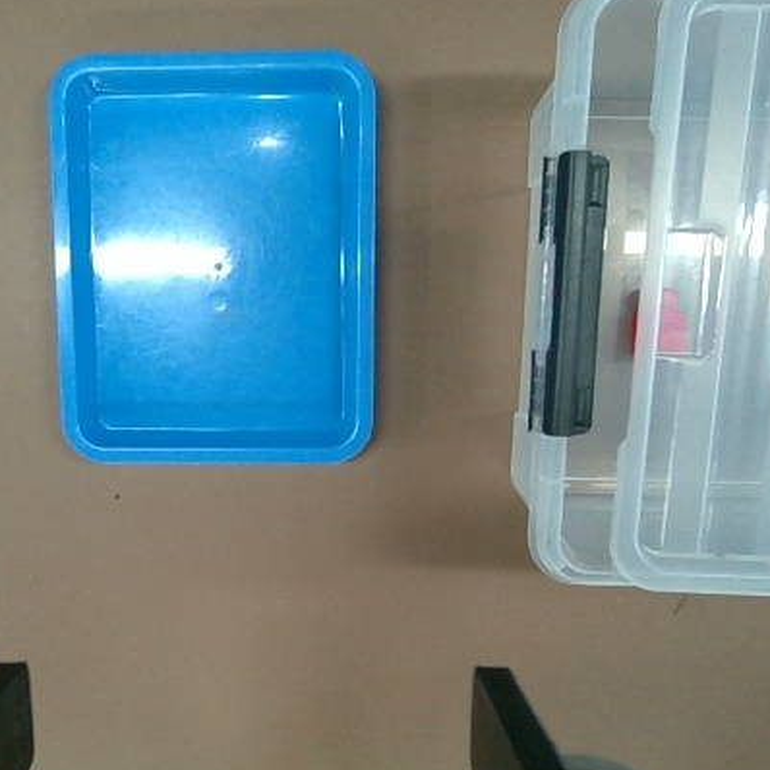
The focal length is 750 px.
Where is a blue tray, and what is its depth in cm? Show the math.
Pixel: (211, 177)
Opposite edges: (212, 55), (212, 461)
Size in the image = 461 - 55 = 406 px
Physical size ≈ 32.9 cm
Depth = focal length × physical size / size in the image = 750 × 32.9 / 406 = 60.8 cm
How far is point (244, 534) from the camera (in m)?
0.68
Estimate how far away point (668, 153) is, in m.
0.44
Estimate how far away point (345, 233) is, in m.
0.63
